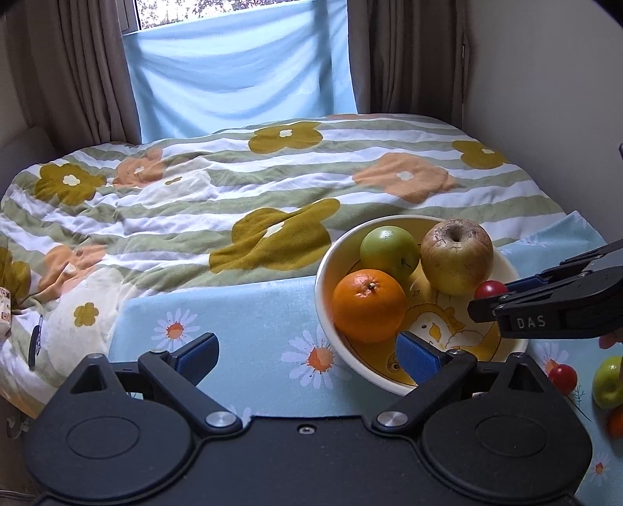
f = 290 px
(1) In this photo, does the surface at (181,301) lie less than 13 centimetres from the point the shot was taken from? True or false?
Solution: false
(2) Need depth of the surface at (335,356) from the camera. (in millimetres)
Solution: Its depth is about 238 millimetres.
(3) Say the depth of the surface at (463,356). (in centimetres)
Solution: Estimated at 9.3 centimetres.
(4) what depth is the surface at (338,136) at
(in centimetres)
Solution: Close to 94.5 centimetres.
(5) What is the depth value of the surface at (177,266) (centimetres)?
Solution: It's roughly 58.9 centimetres from the lens.
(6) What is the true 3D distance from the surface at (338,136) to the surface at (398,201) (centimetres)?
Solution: Looks like 42.8 centimetres.
